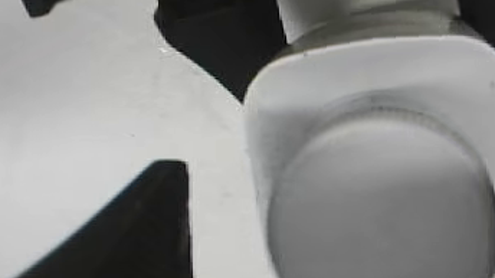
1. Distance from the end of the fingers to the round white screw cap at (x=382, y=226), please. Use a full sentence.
The Euclidean distance from the gripper fingertips to the round white screw cap at (x=382, y=226) is 7 mm.
